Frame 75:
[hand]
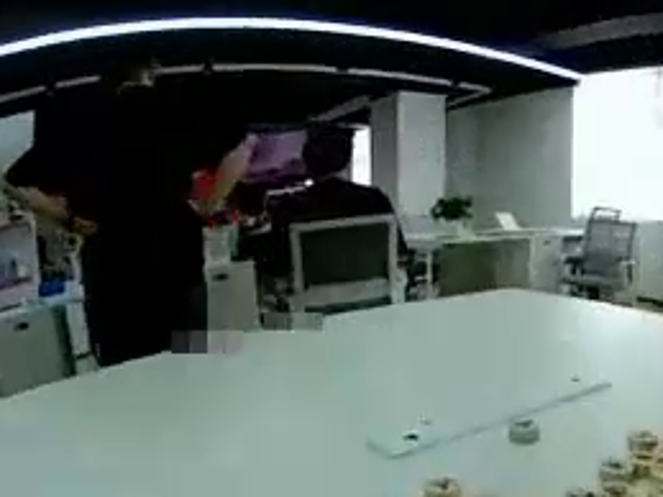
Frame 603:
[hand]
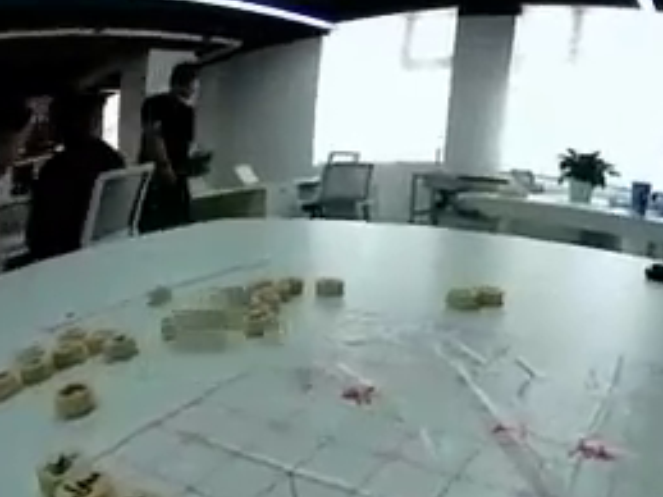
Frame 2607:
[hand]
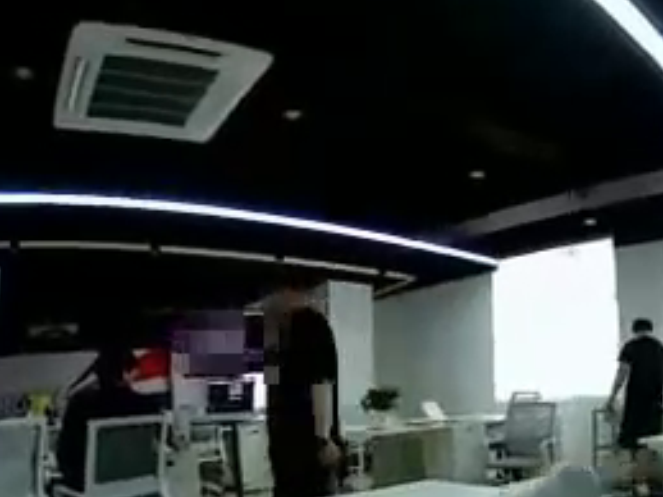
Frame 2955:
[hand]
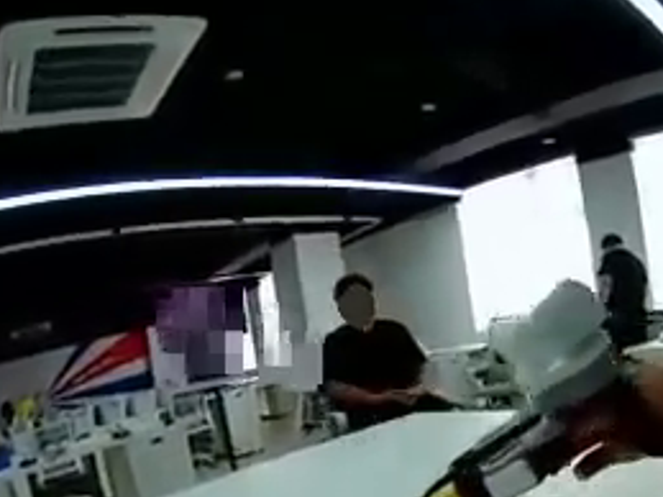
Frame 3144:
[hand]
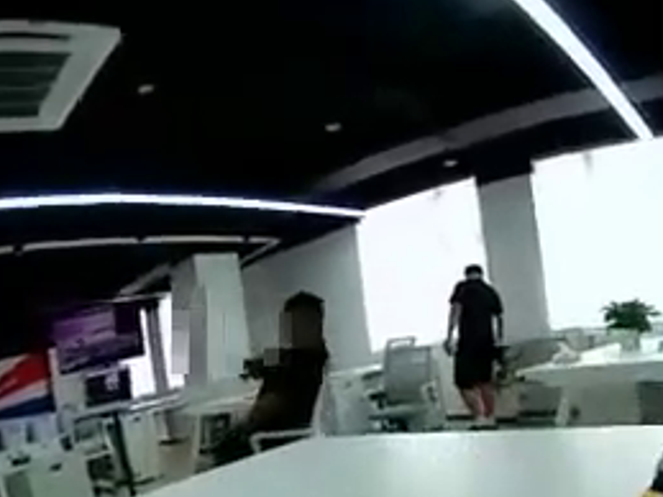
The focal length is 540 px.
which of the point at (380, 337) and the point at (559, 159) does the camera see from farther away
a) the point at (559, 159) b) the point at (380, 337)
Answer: b
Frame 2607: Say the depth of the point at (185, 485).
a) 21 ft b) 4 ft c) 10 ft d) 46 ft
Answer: c
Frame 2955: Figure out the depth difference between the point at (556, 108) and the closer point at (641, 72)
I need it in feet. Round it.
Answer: 2 ft
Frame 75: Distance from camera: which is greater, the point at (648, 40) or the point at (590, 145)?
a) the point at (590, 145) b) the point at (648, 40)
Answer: a
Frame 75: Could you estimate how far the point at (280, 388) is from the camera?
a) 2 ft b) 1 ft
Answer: a
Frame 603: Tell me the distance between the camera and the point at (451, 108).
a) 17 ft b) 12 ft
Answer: a
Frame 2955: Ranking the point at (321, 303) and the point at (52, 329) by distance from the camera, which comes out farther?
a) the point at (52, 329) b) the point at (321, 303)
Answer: b
